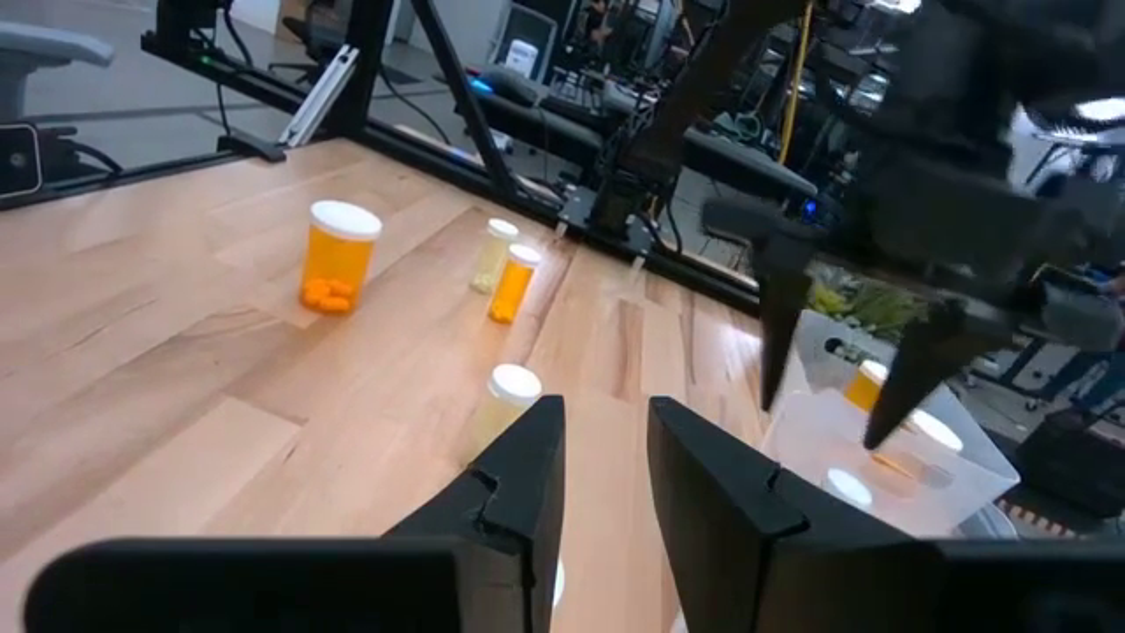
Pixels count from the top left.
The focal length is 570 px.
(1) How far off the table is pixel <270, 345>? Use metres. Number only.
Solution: 0.000
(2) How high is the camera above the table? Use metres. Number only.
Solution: 0.229
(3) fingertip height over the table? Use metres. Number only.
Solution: 0.171
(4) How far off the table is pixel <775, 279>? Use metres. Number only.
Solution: 0.166
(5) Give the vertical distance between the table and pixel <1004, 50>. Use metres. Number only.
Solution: 0.286
